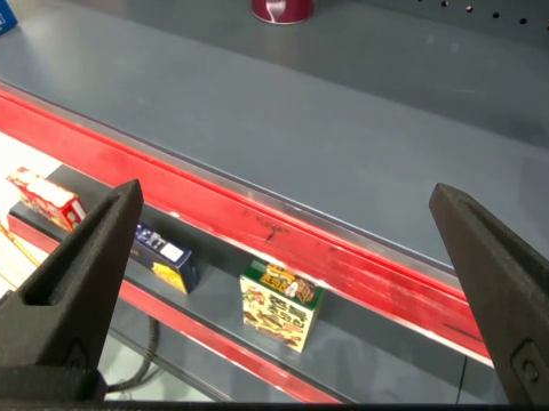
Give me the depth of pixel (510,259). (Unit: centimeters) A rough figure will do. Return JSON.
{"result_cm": 9}
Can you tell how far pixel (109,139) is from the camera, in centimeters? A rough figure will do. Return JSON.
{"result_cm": 29}
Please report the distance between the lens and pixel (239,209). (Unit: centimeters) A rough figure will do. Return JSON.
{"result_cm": 27}
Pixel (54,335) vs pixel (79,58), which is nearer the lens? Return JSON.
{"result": "pixel (54,335)"}
